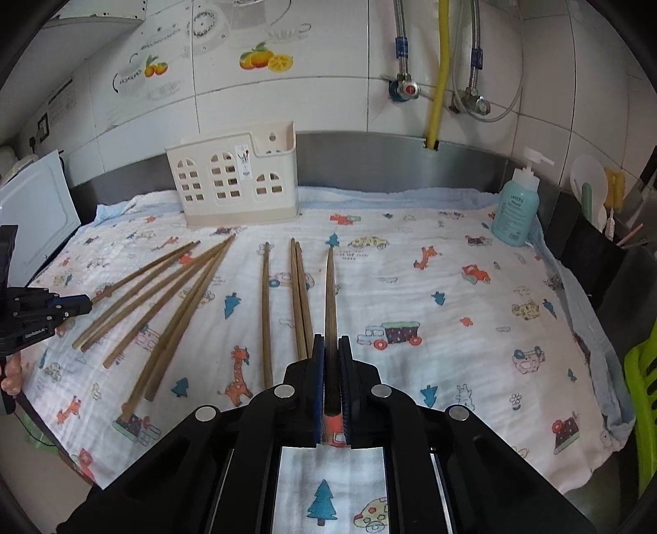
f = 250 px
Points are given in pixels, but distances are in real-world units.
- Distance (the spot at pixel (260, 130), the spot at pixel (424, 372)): 37.1 centimetres
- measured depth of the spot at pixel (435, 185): 44.0 centimetres
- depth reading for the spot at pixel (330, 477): 12.4 centimetres
